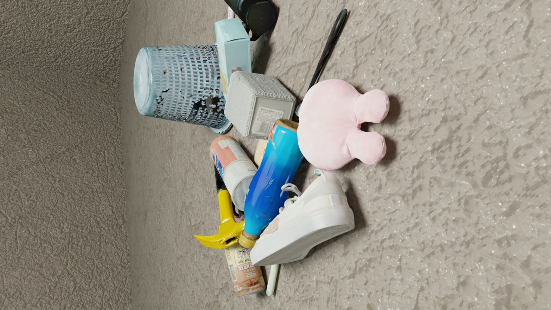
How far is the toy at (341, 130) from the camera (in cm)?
50.6
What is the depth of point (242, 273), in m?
0.720
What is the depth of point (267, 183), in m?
0.598
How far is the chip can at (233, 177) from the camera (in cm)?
77.5
